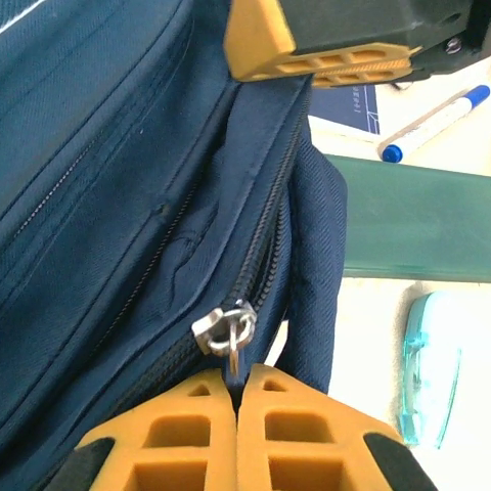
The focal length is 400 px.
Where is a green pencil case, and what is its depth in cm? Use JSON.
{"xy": [421, 224], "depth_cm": 23.8}
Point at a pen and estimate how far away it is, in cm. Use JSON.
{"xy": [421, 133], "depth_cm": 28.3}
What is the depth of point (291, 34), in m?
0.111
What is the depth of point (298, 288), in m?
0.107
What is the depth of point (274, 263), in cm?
10.3
